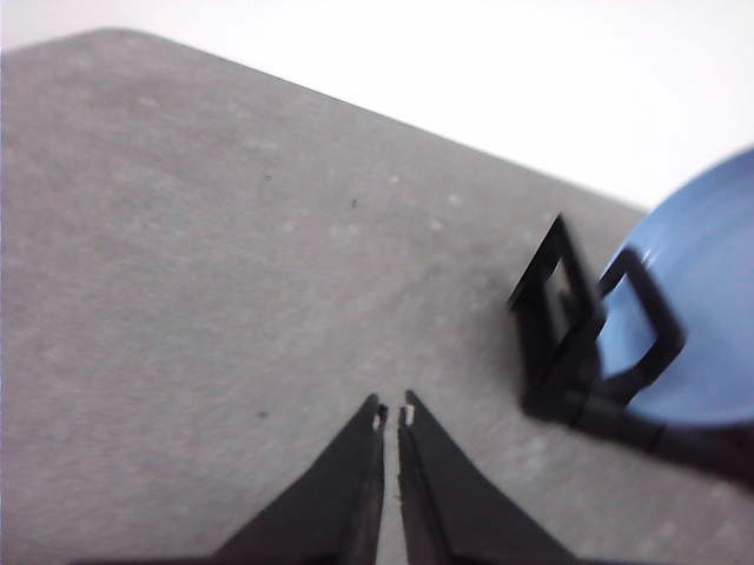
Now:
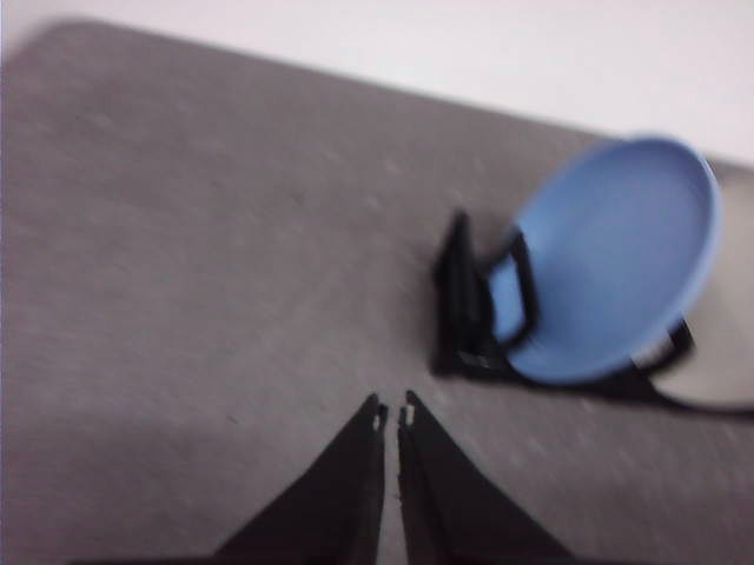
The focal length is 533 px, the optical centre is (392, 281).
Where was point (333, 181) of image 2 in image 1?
[393, 198]
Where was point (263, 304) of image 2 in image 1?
[307, 294]
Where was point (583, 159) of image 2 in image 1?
[711, 175]
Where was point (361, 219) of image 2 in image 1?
[424, 236]
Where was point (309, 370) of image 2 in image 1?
[361, 376]
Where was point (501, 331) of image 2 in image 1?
[613, 366]
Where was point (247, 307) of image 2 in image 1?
[287, 294]
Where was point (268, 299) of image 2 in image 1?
[313, 290]
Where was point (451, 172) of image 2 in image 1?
[520, 216]
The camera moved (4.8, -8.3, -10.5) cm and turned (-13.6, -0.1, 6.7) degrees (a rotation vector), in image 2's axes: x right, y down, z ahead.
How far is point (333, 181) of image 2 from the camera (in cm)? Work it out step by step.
Match in image 1: (393, 198)
Lens distortion: small
Corrected for the turn = (393, 198) rotated by (13.6, 0.1, -6.7) degrees = (376, 62)
Shift in y = 62 − 181 = -119 px
Pixels from centre = 62 − 281 = -219 px
Depth = (focal length × move down − pixels from centre × move ahead) / shift = (533 × (-8.3) − (-219) × (-10.5)) / (-119) = (-4423.9 − 2299.5) / (-119) = -6723.4 / (-119) = 56.5 cm
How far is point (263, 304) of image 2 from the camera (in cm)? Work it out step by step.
Match in image 1: (307, 294)
Lens distortion: small
Corrected for the turn = (307, 294) rotated by (13.6, 0.1, -6.7) degrees = (301, 176)
Shift in y = 176 − 304 = -128 px
Pixels from centre = 176 − 281 = -105 px
Depth = (focal length × move down − pixels from centre × move ahead) / shift = (533 × (-8.3) − (-105) × (-10.5)) / (-128) = (-4423.9 − 1102.5) / (-128) = -5526.4 / (-128) = 43.2 cm
